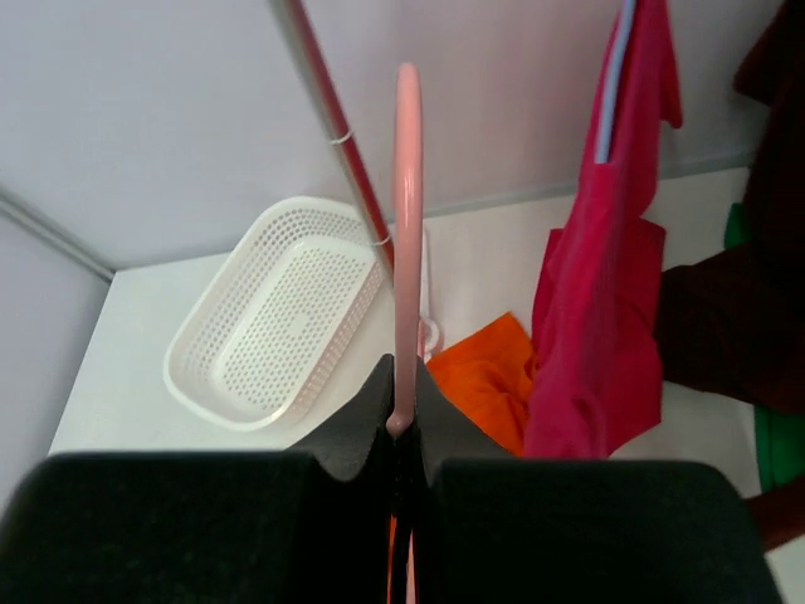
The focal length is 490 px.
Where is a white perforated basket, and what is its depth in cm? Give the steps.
Location: (253, 355)
Endpoints: (212, 420), (345, 204)
Apparent size = √((345 - 212)² + (420 - 204)²) = 254 px
Physical size ≈ 35.9 cm
Depth = focal length · physical size / apparent size = 490 · 35.9 / 254 = 69.3 cm
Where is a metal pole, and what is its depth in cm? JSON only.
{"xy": [299, 37], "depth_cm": 29.0}
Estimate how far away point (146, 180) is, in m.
0.75
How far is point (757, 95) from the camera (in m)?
0.54
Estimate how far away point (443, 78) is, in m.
0.60
